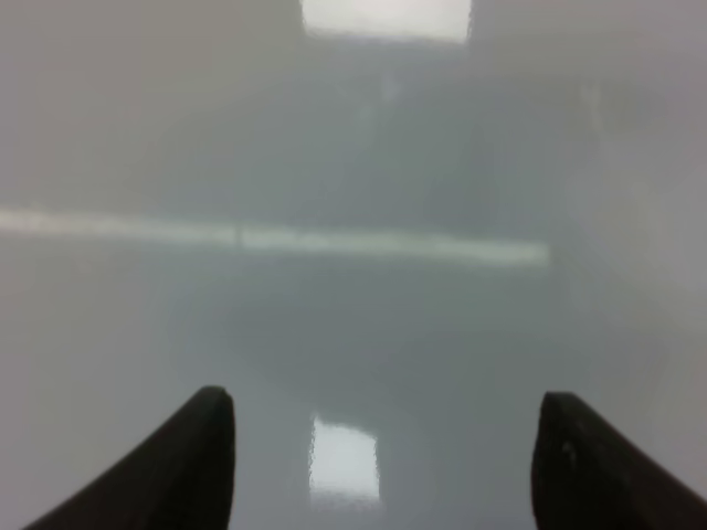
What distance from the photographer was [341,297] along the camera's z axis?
28.4cm

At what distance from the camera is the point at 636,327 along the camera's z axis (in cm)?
27.9

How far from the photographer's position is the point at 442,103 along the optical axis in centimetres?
29.4

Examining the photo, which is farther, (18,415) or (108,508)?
(18,415)

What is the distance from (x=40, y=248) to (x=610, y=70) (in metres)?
0.259

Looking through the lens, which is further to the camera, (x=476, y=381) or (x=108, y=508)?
(x=476, y=381)

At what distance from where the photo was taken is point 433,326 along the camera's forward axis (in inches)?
11.06

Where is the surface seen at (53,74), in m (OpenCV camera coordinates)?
(-0.136, -0.087, 0.301)

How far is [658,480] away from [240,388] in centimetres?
21.2

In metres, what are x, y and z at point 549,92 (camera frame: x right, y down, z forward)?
(0.083, -0.077, 0.293)

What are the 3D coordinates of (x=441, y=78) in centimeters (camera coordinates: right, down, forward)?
(3.6, -8.4, 29.5)

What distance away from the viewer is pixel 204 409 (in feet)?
0.356

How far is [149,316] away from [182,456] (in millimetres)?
202

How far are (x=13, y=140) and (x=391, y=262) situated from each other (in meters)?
0.175

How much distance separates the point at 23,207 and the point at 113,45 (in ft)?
0.268

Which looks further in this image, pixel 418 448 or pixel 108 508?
pixel 418 448

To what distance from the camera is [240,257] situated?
28.8 cm

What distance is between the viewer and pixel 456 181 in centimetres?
28.9

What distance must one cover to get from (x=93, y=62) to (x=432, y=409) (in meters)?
0.213

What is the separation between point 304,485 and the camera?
0.275m

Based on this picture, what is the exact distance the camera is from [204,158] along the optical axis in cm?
29.4
